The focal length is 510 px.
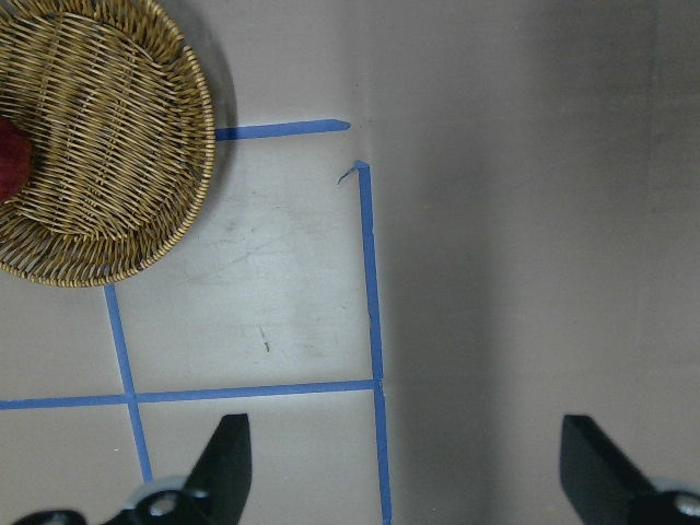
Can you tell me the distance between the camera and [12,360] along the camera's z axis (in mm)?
493

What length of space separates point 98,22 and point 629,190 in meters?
0.455

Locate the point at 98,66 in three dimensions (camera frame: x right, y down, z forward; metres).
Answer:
(-0.210, -0.158, 0.411)

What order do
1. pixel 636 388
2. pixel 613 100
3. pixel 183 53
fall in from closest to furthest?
pixel 183 53 < pixel 613 100 < pixel 636 388

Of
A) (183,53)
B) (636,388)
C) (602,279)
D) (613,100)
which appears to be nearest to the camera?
(183,53)

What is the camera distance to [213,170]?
17.17 inches

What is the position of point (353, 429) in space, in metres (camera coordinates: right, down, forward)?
(-0.005, 0.166, 0.507)

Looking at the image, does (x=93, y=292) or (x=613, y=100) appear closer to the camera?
(x=613, y=100)

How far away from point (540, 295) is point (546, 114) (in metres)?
0.159

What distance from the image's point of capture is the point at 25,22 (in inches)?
15.84

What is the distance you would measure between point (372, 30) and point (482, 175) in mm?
148

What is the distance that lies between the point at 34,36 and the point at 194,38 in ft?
0.421

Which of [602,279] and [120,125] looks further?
[602,279]

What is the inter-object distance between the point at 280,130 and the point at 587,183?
0.263 meters

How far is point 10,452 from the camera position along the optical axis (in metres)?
0.523

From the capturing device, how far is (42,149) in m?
0.432

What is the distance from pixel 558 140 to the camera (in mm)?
424

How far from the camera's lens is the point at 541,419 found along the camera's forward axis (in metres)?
0.500

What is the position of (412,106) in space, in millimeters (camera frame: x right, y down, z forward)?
(44, -127, 419)

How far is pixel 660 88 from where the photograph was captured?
410 millimetres

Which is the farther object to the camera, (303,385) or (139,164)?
(303,385)

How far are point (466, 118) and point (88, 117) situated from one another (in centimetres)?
31.3

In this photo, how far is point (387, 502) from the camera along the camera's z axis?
0.531m
